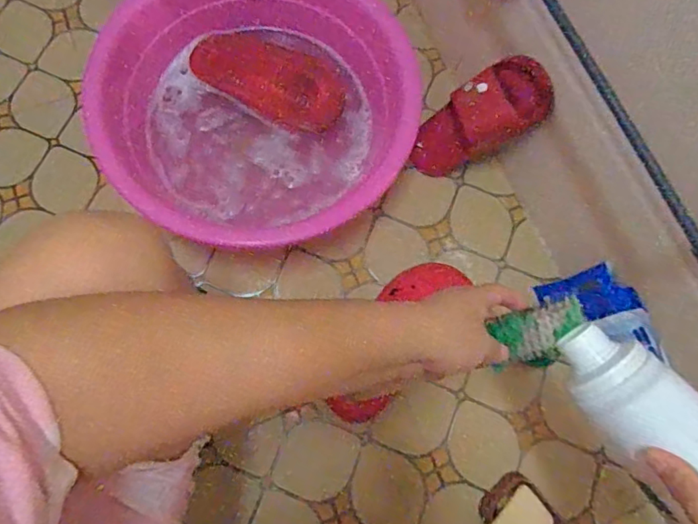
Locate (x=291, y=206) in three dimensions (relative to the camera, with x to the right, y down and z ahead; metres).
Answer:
(-0.087, -0.084, 0.777)

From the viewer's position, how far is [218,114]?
0.811 m

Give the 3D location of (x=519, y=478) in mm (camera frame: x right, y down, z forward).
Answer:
(225, 284, 753)

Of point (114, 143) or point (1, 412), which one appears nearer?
point (1, 412)

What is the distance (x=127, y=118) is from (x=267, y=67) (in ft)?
0.784

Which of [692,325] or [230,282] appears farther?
[230,282]

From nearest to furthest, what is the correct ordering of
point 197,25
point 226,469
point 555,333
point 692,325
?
1. point 555,333
2. point 692,325
3. point 226,469
4. point 197,25

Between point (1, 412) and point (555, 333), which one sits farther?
point (555, 333)

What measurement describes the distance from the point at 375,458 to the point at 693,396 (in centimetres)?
46.4

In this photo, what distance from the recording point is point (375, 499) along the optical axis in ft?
2.458

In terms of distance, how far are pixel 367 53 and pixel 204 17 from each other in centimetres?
26.8

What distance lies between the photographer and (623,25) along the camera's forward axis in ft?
1.739

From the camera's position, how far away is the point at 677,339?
651 millimetres

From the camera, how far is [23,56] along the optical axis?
2.559 feet

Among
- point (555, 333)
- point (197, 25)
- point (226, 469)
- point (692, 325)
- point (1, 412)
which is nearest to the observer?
point (1, 412)

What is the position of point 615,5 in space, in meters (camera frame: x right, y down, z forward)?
(0.272, -0.263, 0.527)

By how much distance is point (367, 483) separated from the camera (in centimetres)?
75.3

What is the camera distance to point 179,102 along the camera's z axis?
2.587 feet

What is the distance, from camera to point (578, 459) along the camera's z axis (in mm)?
755

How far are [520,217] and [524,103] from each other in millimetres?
177

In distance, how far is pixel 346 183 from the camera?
2.572ft

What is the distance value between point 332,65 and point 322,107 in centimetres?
7.2

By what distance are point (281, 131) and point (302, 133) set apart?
0.033 metres
